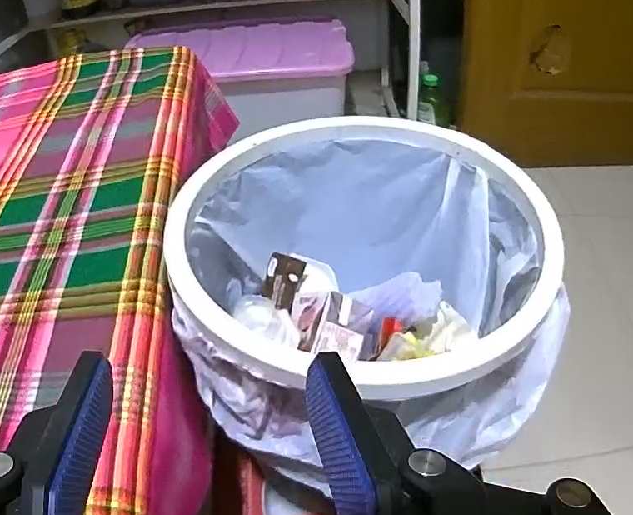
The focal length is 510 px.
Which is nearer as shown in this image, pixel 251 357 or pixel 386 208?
pixel 251 357

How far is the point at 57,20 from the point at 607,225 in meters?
1.52

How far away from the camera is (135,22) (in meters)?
1.25

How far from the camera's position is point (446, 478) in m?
0.08

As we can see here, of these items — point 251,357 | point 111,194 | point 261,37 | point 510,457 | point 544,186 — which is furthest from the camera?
point 544,186

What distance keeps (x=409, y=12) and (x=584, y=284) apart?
0.67m

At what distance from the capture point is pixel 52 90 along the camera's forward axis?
49.2cm

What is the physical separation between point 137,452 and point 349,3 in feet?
4.38

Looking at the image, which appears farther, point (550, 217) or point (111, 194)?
point (111, 194)

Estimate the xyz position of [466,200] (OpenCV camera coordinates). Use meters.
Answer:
(0.113, -0.041, 0.372)

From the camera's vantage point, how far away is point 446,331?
13.66 inches

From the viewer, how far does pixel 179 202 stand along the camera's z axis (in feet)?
1.04

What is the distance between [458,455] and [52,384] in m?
0.22

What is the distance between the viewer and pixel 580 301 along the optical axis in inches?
37.62

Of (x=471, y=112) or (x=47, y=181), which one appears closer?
(x=47, y=181)

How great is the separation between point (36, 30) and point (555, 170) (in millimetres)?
1512

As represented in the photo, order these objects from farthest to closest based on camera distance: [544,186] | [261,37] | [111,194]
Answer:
[544,186] > [261,37] > [111,194]

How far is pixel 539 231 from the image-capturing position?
0.975 ft

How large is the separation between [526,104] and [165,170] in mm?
1049

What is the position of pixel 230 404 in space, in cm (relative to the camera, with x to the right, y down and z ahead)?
(-4.3, 7.8, 26.0)

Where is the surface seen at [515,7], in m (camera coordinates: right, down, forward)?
(0.464, -0.531, 0.975)

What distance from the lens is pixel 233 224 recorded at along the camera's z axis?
0.37 meters

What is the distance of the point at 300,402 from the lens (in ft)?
0.82
